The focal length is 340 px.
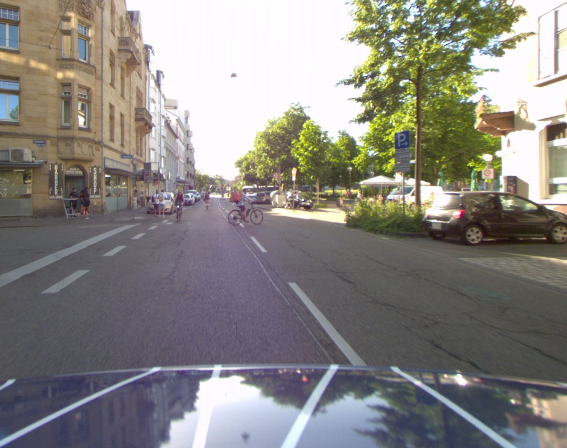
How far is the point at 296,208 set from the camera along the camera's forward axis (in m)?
28.5

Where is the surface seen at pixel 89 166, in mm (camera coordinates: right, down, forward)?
(-11942, -3497, 19177)

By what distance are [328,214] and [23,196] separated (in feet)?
70.1

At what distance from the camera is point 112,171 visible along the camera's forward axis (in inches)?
824

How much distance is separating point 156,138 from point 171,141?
1418 centimetres

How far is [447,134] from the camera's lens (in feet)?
116

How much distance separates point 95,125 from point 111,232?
32.3ft

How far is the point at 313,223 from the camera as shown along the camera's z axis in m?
19.0

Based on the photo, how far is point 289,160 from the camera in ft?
116

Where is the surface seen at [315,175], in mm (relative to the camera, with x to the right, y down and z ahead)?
(2523, -4290, 30769)

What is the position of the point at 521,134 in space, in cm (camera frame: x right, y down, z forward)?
(937, -371, 1581)

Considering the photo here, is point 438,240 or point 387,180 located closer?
point 438,240

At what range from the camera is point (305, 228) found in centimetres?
1645

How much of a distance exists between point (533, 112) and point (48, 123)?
22400mm

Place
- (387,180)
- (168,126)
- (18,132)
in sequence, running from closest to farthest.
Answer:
(18,132)
(387,180)
(168,126)

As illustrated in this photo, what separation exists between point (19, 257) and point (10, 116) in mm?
12981

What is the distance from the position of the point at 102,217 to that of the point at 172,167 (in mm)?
37142

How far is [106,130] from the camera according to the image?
67.7 feet

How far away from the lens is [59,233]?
1267 centimetres

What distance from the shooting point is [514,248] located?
1183 cm

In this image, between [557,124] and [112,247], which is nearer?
[112,247]

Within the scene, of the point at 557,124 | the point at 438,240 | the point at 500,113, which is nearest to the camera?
the point at 438,240

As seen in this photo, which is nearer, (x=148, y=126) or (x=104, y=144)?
(x=104, y=144)
